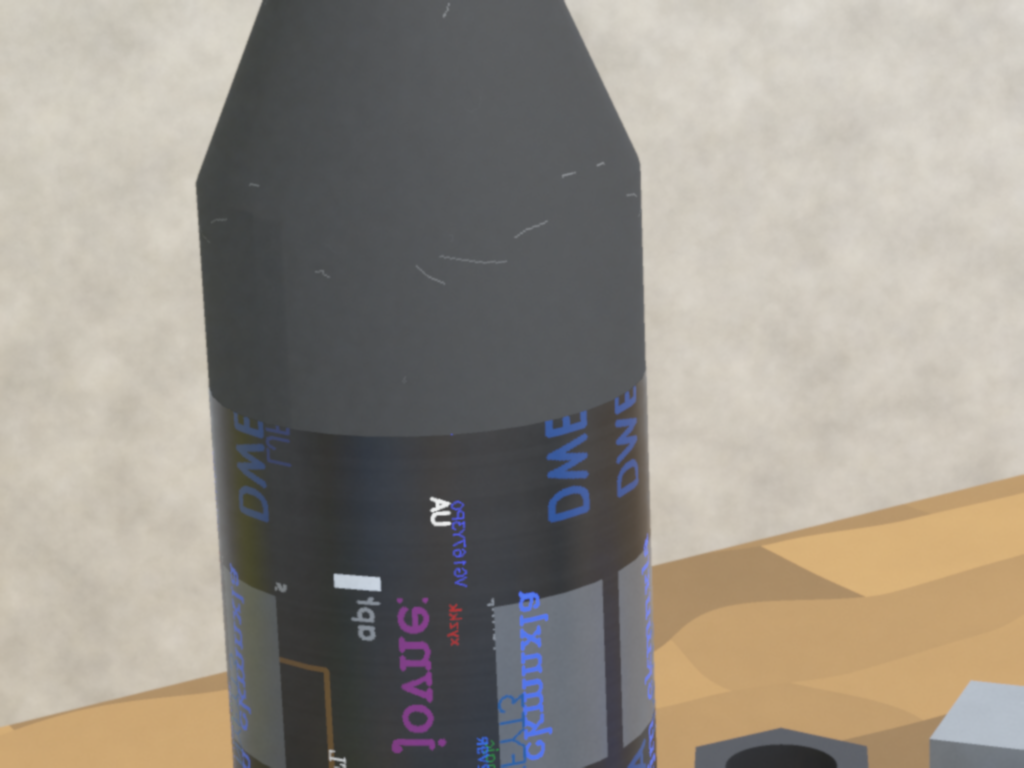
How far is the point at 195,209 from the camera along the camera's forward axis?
2804mm

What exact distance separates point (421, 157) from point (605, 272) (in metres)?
0.04

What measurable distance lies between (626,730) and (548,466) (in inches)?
2.17

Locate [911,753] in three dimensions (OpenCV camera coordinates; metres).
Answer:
(0.095, 0.088, 0.780)

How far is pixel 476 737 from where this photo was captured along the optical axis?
548mm

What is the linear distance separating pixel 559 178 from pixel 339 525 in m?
0.07

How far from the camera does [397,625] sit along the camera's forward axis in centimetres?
54.2

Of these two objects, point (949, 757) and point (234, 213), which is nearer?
point (234, 213)

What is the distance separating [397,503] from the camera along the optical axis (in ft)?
1.76

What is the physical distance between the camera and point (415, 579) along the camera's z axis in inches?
21.22

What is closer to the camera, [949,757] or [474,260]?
[474,260]

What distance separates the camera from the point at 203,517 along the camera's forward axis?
2882 mm

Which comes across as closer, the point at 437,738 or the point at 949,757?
the point at 437,738

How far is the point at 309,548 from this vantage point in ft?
1.78

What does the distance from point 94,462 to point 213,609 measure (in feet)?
0.56

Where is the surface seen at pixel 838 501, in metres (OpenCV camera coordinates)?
(0.291, 0.105, 2.912)

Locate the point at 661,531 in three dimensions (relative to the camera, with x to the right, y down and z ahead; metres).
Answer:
(0.133, 0.131, 2.910)

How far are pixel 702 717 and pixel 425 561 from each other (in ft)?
0.92

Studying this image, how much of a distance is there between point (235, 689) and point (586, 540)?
7.0cm

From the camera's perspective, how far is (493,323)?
52.9 centimetres

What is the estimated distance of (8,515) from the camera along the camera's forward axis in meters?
2.87
